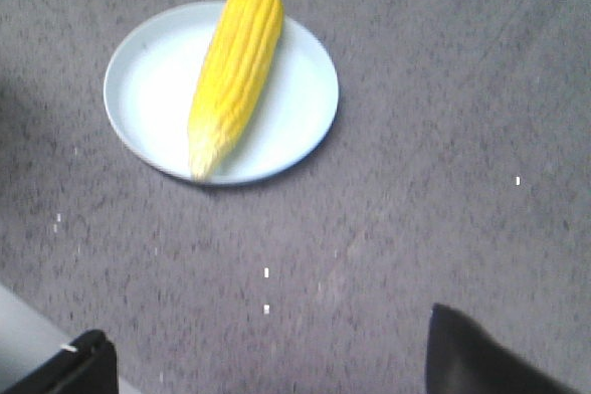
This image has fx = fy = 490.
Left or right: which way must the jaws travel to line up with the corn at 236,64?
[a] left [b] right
a
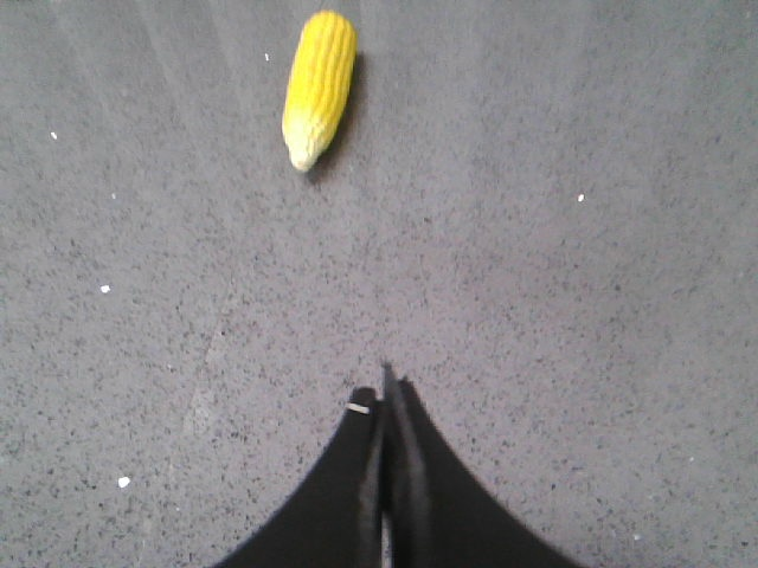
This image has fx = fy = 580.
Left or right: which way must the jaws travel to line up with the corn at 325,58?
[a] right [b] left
b
